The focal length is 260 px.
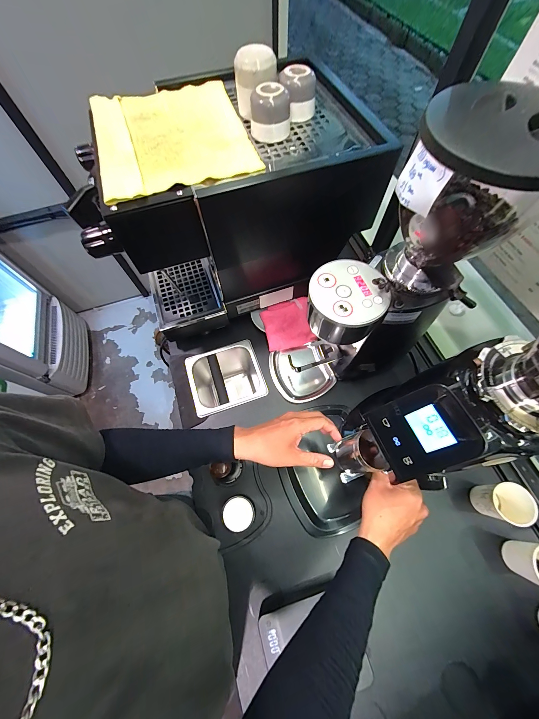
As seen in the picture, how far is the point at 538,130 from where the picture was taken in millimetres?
246

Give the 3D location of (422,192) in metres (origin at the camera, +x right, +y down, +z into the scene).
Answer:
(0.153, -0.168, 0.262)

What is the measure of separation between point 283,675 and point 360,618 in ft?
0.336

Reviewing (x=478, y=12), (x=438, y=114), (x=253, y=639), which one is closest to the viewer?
(x=438, y=114)

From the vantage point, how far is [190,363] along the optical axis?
0.669m

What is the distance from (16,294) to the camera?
1376 mm

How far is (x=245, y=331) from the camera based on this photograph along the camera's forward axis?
0.694 metres

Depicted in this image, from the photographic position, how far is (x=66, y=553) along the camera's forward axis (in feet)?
0.630

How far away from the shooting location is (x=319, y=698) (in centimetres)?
25.6

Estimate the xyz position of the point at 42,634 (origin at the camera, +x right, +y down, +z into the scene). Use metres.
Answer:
(-0.132, 0.160, 0.152)

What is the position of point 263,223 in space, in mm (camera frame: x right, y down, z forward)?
(-11, -230, 444)

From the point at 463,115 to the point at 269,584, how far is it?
0.721 m

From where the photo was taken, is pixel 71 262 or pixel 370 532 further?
pixel 71 262

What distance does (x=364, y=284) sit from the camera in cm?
40.3

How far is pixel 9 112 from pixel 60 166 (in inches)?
7.19

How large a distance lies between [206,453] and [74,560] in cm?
21.0

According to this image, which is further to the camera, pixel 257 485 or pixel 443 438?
pixel 257 485

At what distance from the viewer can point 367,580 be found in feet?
1.057

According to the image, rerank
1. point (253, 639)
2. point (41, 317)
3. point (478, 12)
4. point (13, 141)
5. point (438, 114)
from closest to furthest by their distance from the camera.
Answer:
point (438, 114) < point (478, 12) < point (253, 639) < point (13, 141) < point (41, 317)

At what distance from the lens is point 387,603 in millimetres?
483

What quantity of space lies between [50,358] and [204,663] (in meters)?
1.561

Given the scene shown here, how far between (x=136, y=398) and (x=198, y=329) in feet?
3.881

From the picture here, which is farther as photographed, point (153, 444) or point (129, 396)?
point (129, 396)
